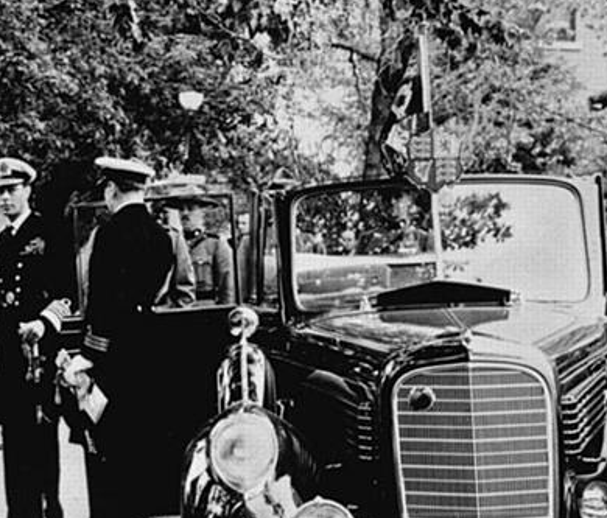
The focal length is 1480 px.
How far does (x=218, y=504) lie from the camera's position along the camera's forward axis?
4.97m

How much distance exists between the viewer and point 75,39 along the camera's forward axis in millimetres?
16421

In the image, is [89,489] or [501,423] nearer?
[501,423]

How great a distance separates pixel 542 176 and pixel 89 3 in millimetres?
10771

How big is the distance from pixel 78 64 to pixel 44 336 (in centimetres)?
890

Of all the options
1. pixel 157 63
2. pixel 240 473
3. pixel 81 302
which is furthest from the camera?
pixel 157 63

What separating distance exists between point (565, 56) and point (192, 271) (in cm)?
1507

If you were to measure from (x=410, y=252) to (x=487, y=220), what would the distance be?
0.37 meters

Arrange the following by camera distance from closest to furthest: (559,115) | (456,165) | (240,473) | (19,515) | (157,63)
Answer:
(240,473) < (456,165) < (19,515) < (157,63) < (559,115)

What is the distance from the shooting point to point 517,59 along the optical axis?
67.5 feet

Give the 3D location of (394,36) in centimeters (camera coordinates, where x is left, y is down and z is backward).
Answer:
(-107, -261, -1741)

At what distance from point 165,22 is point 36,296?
8696mm

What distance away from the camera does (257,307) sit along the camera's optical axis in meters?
6.85

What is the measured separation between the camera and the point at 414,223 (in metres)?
6.57

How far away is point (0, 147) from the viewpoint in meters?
15.6

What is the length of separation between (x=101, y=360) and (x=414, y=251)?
59.6 inches

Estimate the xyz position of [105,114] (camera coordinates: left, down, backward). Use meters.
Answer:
(2.15, -1.57, -16.14)

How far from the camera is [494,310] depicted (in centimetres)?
601

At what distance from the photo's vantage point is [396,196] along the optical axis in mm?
6643

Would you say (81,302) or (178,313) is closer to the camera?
(178,313)

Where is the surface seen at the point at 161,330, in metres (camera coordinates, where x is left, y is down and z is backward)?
(0.67, 0.34, -7.04)

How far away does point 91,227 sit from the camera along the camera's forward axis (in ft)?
32.1

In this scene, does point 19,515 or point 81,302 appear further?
point 81,302
